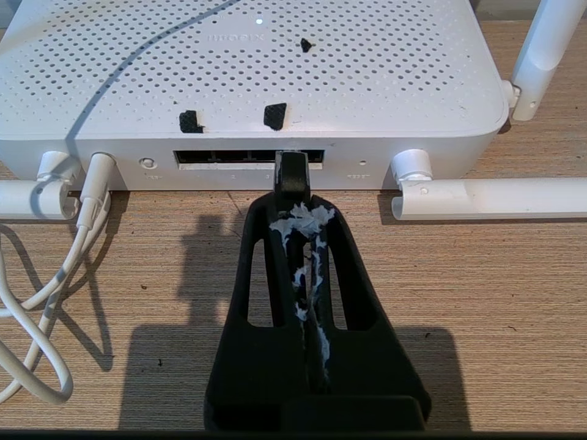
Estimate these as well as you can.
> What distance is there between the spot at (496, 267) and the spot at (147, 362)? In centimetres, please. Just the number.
12.9
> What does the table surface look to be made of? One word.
Wood
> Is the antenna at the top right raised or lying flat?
It is raised at an angle.
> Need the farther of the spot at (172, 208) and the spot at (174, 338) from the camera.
spot at (172, 208)
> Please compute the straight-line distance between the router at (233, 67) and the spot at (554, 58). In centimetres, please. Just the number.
11.9
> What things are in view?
There is a white router with antennas, white cables, small black scraps, a black gripper and a wood-grain table.
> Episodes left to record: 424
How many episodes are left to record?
There are 424 episodes left to record.
